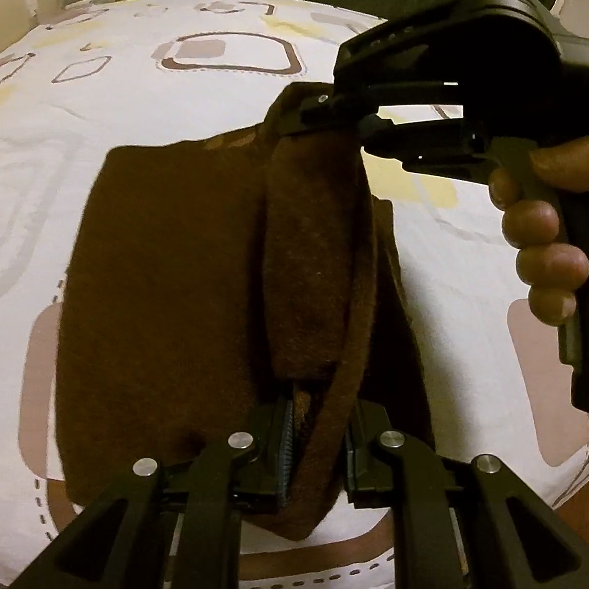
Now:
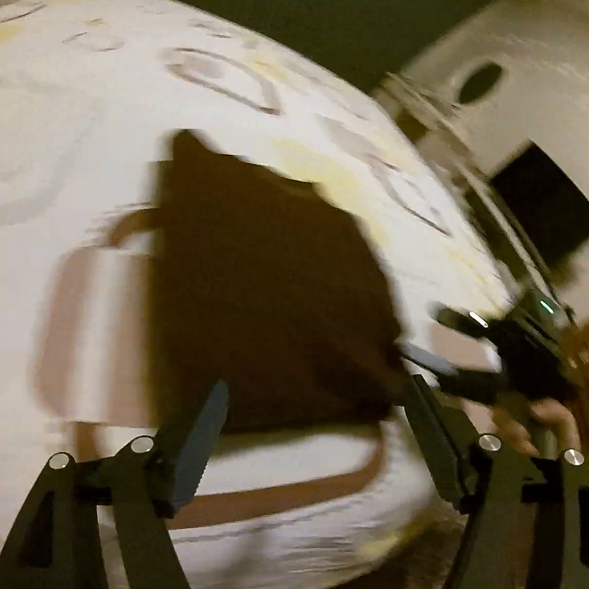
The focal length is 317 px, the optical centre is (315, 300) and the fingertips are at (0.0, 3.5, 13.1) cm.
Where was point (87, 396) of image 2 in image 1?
[52, 455]
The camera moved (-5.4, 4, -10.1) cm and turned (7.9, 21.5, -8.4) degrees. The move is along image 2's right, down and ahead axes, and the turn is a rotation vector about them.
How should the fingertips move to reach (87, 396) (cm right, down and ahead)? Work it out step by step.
Same point in image 1: (52, 455)
Lens distortion: too large to triangulate
Estimated depth ≈ 12.9 cm
Right of the camera ≈ -12.0 cm
Down from the camera ≈ 5.0 cm
Offset = (right, down, depth) - fingertips = (-12.0, 5.0, 12.9) - (0.0, 3.5, 13.1) = (-12.0, 1.5, -0.2) cm
Between the fingers? no
